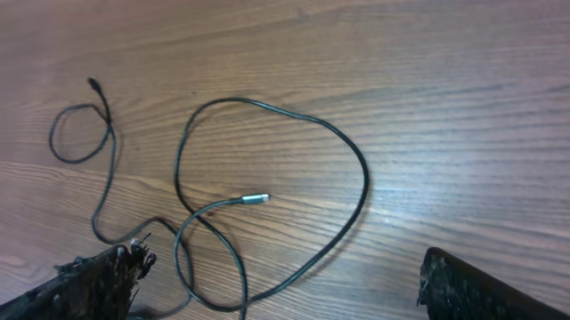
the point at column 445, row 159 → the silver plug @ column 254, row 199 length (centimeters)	19
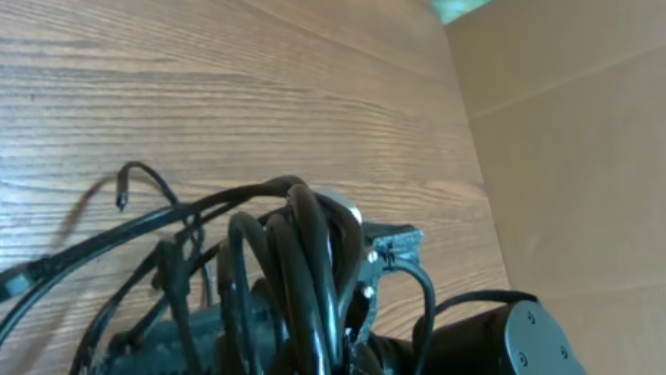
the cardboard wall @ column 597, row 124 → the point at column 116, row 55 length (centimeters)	79
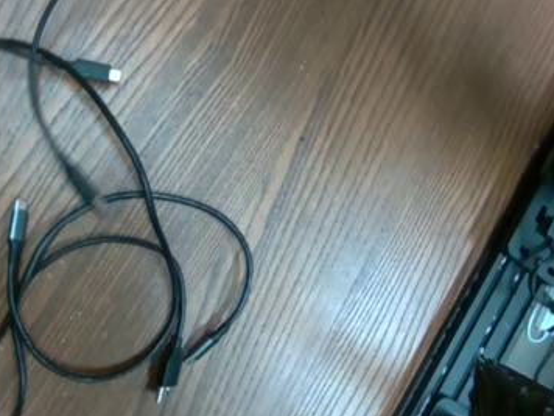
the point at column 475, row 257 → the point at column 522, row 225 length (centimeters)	5
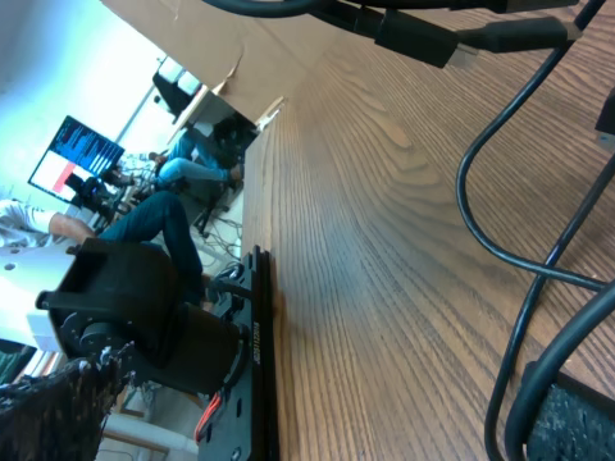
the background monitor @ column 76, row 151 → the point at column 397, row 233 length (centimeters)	328
